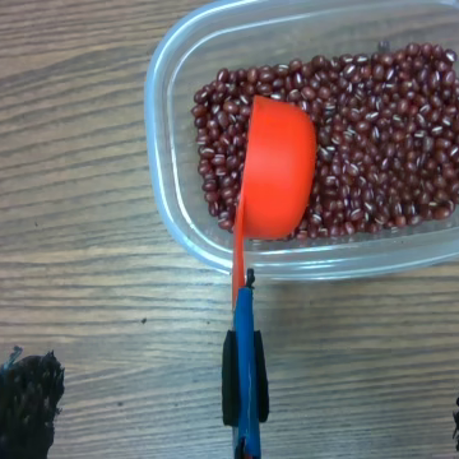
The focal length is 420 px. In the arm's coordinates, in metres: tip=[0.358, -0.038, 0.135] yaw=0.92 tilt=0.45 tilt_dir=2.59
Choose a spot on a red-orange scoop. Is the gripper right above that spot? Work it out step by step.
Red-orange scoop: pixel (282, 140)
Spot straight below the gripper: (269, 347)
Error right in the image ~ 0.002 m
Error up in the image ~ 0.071 m
Image right, in the arm's axes = (cos(yaw), sin(yaw)) = (cos(0.92), sin(0.92)) = (0.606, 0.796)
Image up, in the arm's axes = (-sin(yaw), cos(yaw)) = (-0.796, 0.606)
Move = error right * image right + error up * image up = 0.002 * (0.606, 0.796) + 0.071 * (-0.796, 0.606) = (-0.055, 0.045) m
Goal = tip + move = (0.358, -0.038) + (-0.055, 0.045) = (0.303, 0.007) m
Length of the move = sqrt((-0.055)**2 + 0.045**2) = 0.071 m
Lined up (within 0.02 m)? 0.071 >= 0.02, so no
